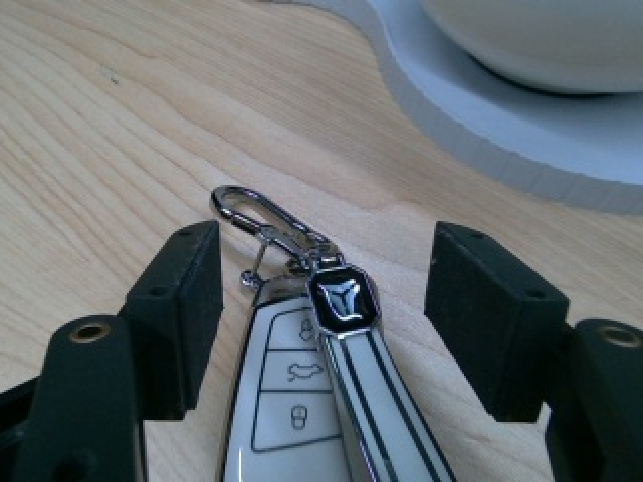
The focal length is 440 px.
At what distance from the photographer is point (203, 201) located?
15.4 centimetres

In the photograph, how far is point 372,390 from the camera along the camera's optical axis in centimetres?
9.7

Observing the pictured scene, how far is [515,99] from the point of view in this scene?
158 mm

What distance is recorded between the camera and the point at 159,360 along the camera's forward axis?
0.232 feet

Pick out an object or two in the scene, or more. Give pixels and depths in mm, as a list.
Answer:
- white car key fob [308,400]: 105 mm
- silver clip [262,215]: 150 mm

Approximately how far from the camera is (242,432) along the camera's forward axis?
0.10 metres

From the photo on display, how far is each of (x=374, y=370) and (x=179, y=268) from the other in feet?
0.16

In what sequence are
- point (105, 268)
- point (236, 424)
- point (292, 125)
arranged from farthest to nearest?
point (292, 125)
point (105, 268)
point (236, 424)

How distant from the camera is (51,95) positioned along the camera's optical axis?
18.2cm

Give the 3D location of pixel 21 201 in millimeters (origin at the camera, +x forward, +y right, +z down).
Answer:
(155, -112, -15)

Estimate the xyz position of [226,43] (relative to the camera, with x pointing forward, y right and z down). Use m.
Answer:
(0.196, -0.044, -0.091)

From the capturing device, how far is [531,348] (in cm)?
7.4

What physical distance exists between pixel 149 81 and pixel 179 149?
0.145 ft

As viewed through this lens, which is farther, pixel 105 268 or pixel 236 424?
pixel 105 268

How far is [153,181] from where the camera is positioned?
0.16 meters

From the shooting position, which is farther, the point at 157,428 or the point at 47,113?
the point at 47,113

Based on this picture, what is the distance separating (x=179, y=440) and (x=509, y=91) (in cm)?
15.7

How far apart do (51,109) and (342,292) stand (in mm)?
155
